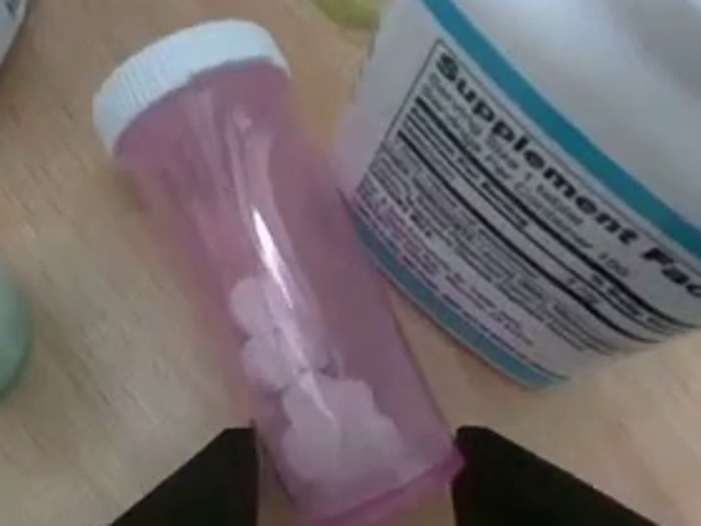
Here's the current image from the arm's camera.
What's the camera depth reading for the spot at column 61, row 16? Depth: 12.5 cm.
What's the camera depth reading for the spot at column 396, row 216? Depth: 9.6 cm.
What's the camera depth reading for the spot at column 116, row 394? Depth: 10.9 cm.
What's the camera depth reading for the spot at column 266, row 8? Depth: 13.2 cm.
What's the camera depth reading for the spot at column 83, row 123? Depth: 12.0 cm.
What's the camera depth reading for the spot at column 349, row 306? Depth: 10.2 cm.
Depth of the spot at column 61, row 492 from the viewer? Estimated at 10.3 cm.
